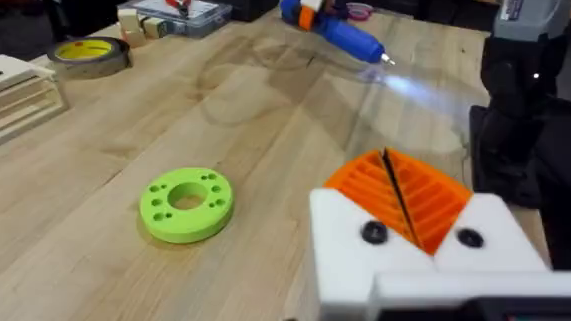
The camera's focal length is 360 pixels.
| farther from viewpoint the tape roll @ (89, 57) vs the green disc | the tape roll |
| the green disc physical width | 0.086 meters |
